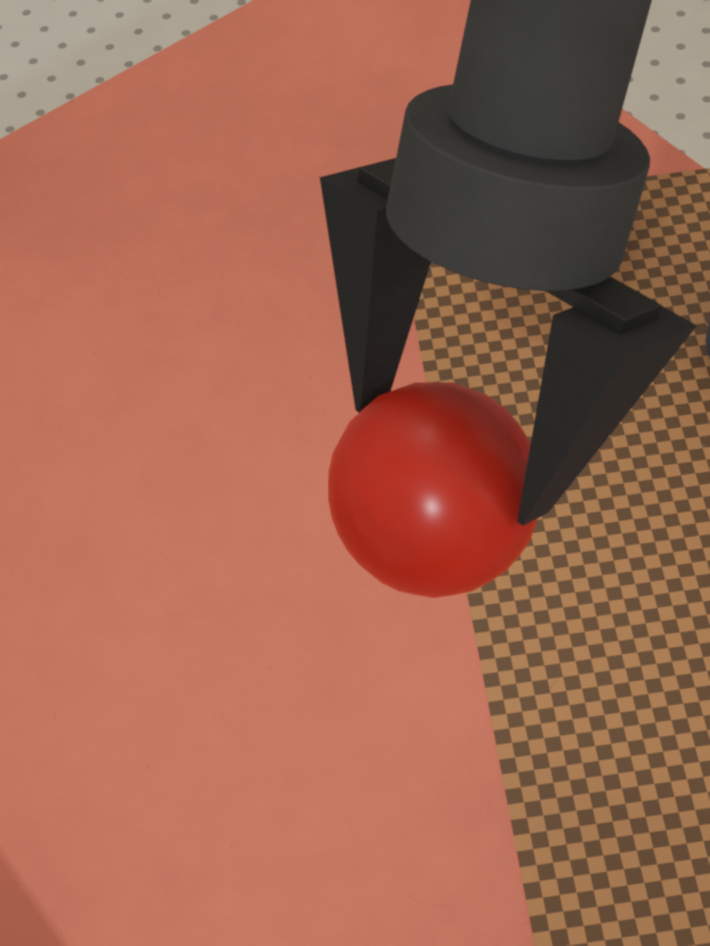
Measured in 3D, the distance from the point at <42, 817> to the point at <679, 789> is 0.326 meters.
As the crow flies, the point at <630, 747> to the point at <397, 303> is 0.334 meters.
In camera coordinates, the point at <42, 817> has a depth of 0.831 meters.
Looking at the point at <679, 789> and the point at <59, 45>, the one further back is the point at <59, 45>.
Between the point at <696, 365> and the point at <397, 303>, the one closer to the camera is the point at <397, 303>.
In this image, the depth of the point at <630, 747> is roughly 0.832 meters.
